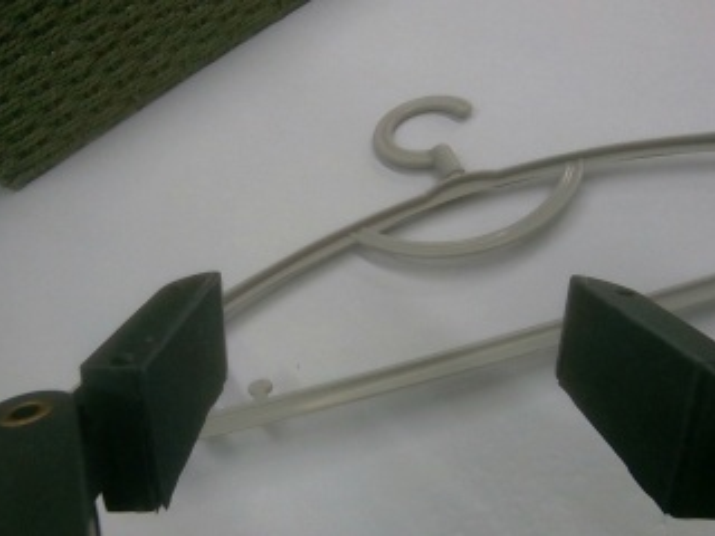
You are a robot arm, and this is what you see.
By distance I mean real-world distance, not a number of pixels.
- pixel (x=474, y=349) to pixel (x=262, y=126) straight line: 220 mm
- farther from lens, pixel (x=477, y=34) or pixel (x=559, y=293): pixel (x=477, y=34)
- depth to pixel (x=237, y=463): 202 mm
- camera-to-pixel (x=262, y=126) distance: 338 mm
- pixel (x=553, y=68) ↔ pixel (x=477, y=34) distance: 68 mm
- distance between pixel (x=237, y=463) and pixel (x=16, y=461): 159 mm
- pixel (x=553, y=68) depth: 314 mm
